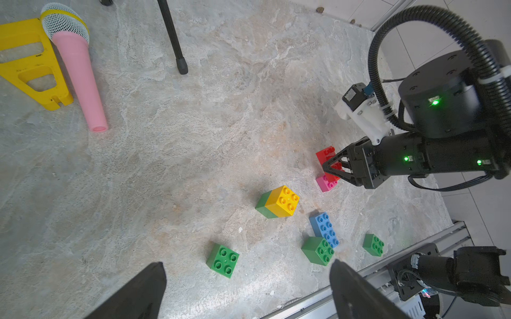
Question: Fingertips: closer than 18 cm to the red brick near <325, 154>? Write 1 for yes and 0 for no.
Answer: 0

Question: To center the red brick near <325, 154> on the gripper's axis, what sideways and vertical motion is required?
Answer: right by 16.2 cm, down by 5.8 cm

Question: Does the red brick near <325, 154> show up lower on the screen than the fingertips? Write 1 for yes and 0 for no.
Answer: 0

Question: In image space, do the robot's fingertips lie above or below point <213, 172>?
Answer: below

